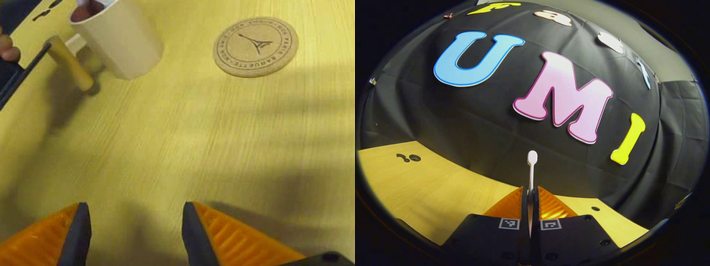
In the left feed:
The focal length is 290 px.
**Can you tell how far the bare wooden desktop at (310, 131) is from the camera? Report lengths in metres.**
0.182 m.

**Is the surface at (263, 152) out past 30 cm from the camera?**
no

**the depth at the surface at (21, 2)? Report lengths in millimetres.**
About 739 mm from the camera.

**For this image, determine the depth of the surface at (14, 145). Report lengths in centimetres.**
Its depth is about 33.2 cm.

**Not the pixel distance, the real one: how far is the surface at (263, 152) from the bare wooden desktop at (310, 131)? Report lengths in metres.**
I'd say 0.038 m.

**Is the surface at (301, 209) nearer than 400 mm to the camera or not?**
yes

